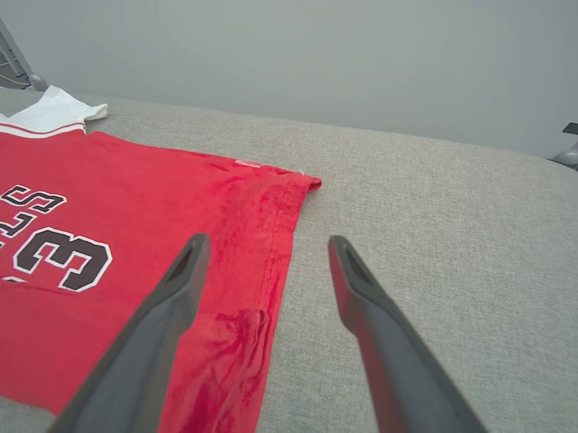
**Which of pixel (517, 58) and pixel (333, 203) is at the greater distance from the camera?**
Farther: pixel (517, 58)

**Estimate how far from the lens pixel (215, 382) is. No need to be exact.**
Somewhere near 16 centimeters.

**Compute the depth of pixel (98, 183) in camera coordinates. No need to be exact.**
Maybe 27 centimeters.

